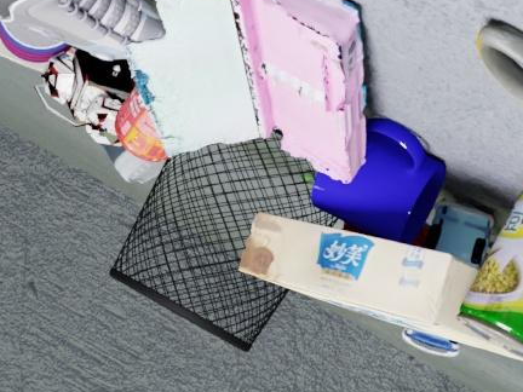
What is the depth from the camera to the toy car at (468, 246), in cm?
101.2
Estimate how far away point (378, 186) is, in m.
0.867
